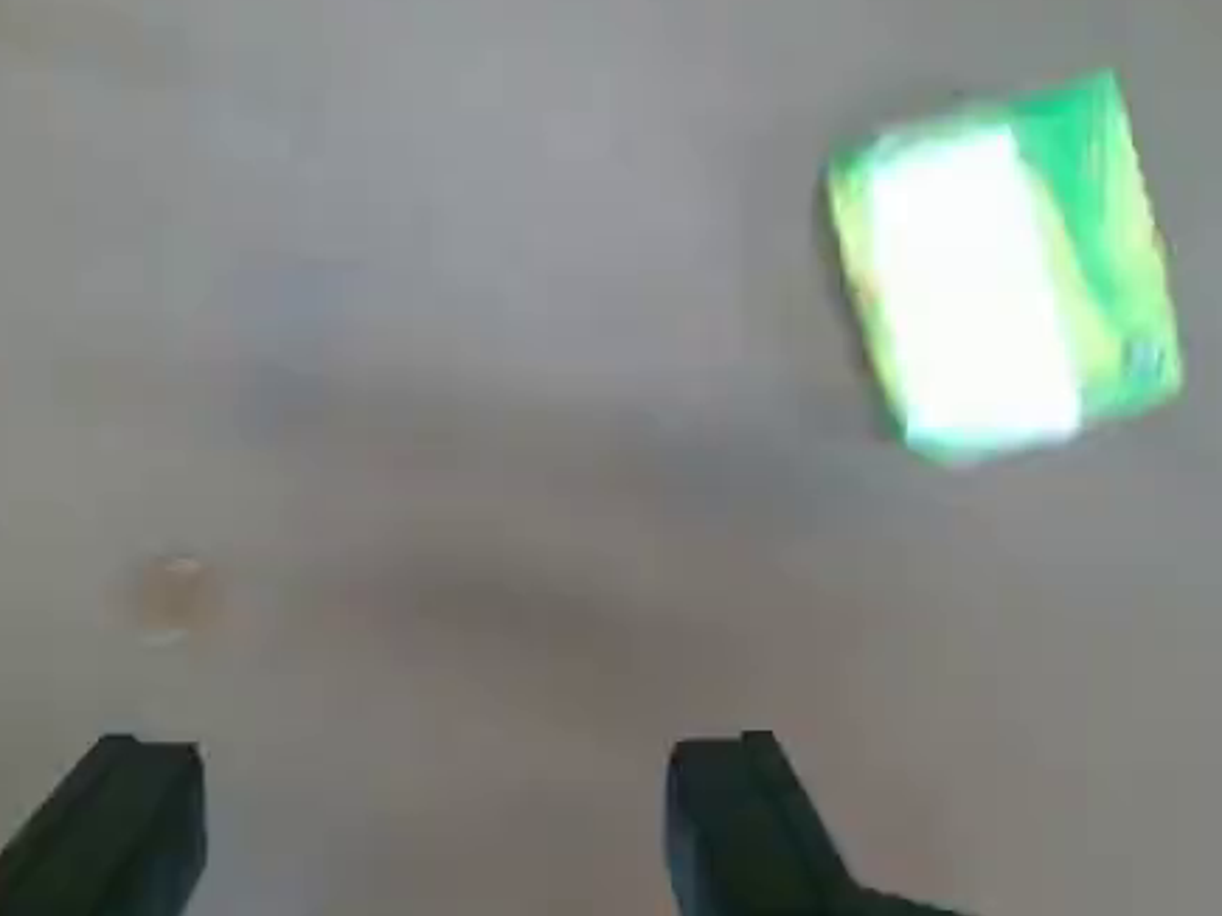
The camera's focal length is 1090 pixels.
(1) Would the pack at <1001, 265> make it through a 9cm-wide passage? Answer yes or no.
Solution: no
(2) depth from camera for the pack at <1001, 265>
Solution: 41.4cm
